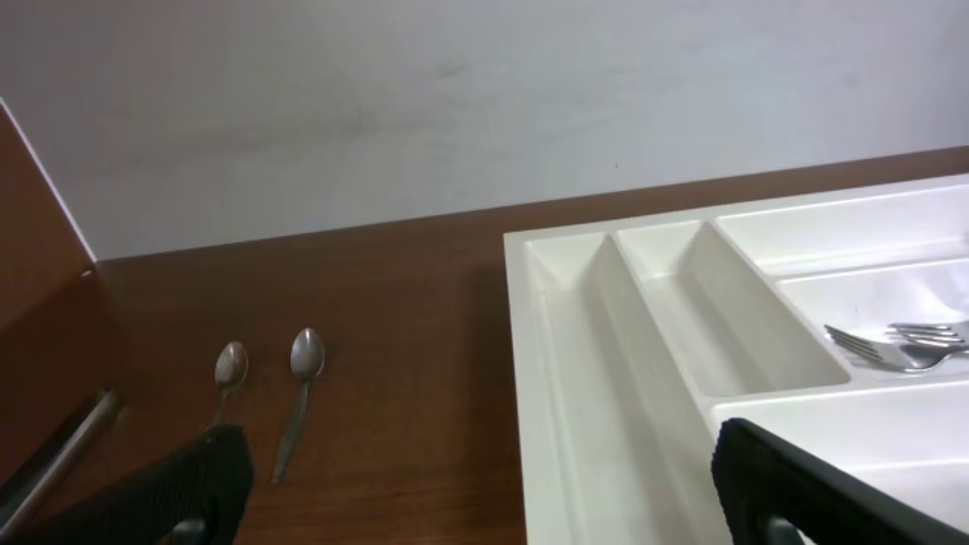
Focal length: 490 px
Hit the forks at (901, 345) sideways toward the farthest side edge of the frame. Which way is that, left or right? left
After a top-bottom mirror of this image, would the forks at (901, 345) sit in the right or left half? right
